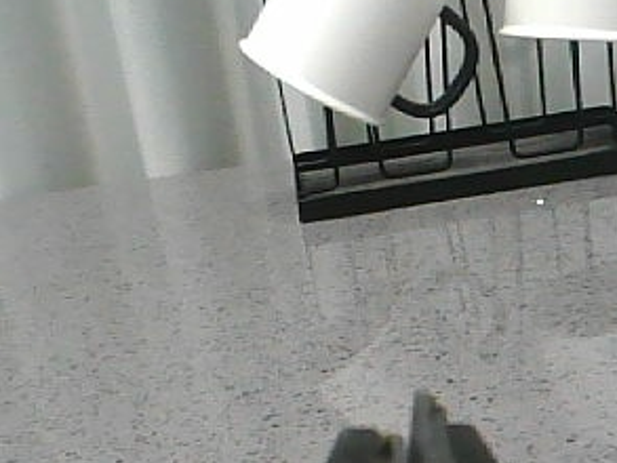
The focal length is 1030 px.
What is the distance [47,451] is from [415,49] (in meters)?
0.309

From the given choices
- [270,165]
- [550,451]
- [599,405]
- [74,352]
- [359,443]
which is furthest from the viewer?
[270,165]

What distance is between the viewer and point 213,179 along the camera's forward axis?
772 mm

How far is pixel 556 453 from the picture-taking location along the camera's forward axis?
31.6cm

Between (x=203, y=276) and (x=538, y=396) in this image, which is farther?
(x=203, y=276)

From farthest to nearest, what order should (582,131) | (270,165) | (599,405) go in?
(270,165) → (582,131) → (599,405)

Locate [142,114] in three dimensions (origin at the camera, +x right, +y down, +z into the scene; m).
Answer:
(-0.124, -0.088, 0.796)

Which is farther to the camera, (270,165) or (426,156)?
(270,165)

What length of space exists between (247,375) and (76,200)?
39.2 centimetres

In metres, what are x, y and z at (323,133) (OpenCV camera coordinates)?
(0.011, -0.073, 0.777)

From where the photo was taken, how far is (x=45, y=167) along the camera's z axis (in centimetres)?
82.0

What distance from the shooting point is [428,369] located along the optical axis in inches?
15.39

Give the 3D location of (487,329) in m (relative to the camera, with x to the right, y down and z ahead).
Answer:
(0.074, 0.040, 0.419)

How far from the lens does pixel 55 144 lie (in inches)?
32.28

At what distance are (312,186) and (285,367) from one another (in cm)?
28.3

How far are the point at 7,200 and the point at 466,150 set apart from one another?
1.149 feet

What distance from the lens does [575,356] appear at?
1.244 feet

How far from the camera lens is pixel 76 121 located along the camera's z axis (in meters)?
0.823

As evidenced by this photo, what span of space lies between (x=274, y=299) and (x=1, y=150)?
38.7 centimetres

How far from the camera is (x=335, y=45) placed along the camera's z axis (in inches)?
21.85

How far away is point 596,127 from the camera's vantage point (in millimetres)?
721

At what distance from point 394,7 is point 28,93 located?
358mm

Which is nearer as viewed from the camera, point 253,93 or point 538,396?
point 538,396
